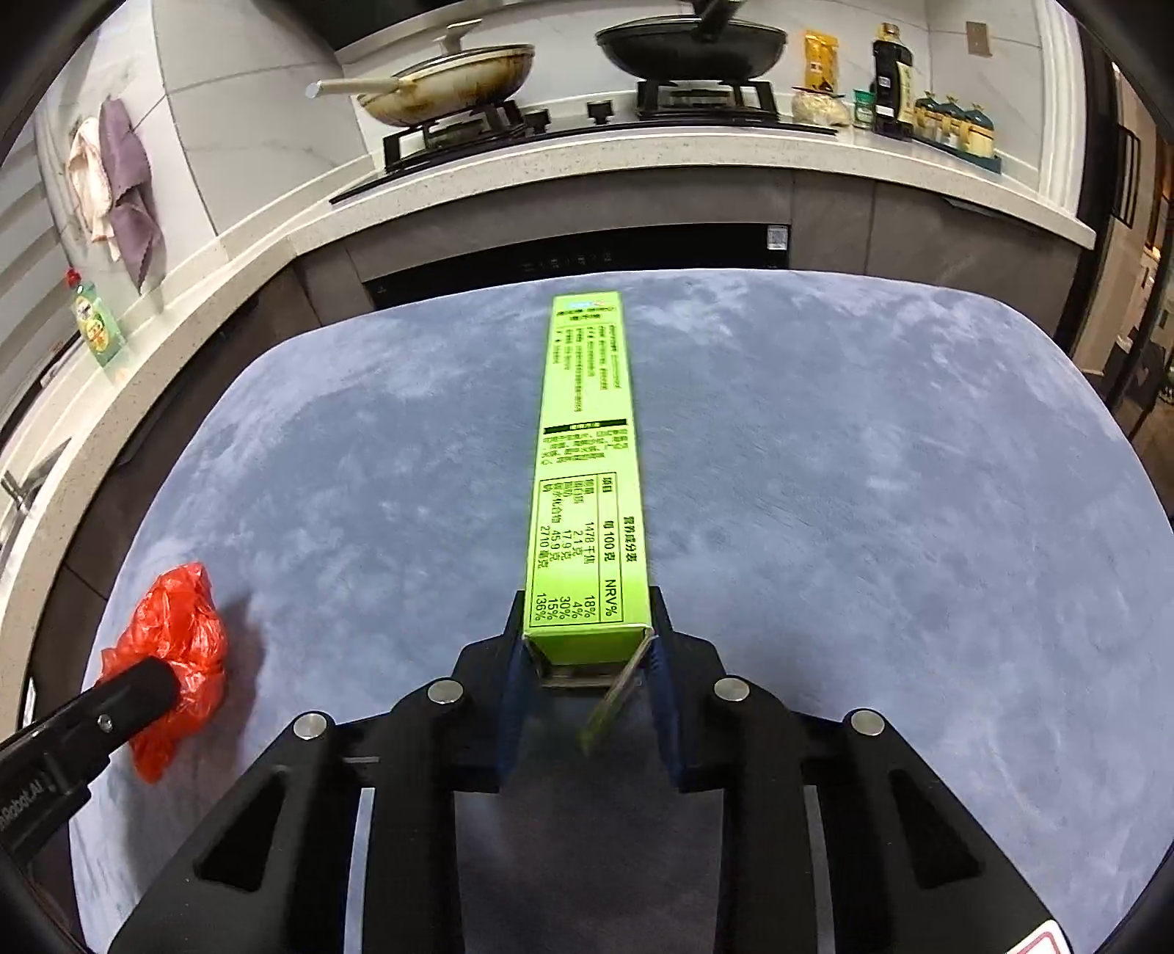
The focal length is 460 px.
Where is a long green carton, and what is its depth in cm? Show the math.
Pixel: (587, 470)
Endpoints: (531, 511), (643, 502)
Apparent span = sqrt((643 - 531)**2 + (511 - 502)**2) = 112 px
Real span ~ 2.7 cm
Distance from the camera = focal length * real span / apparent span = 460 * 2.7 / 112 = 11.1 cm
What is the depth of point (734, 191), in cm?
43.7
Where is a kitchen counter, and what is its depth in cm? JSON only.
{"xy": [660, 153], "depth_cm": 40.0}
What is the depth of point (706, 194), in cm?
44.6
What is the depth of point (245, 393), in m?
0.271
